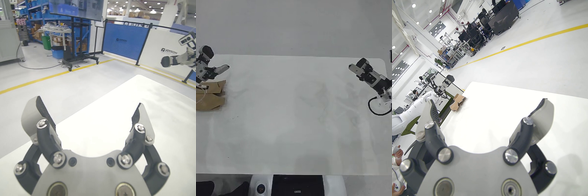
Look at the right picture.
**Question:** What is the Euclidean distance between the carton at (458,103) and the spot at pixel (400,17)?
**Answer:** approximately 6.00 m

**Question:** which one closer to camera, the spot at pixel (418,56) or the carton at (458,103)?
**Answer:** the carton at (458,103)

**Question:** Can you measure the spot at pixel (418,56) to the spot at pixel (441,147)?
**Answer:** approximately 7.63 m

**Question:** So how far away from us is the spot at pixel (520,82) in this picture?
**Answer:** approximately 1.33 m

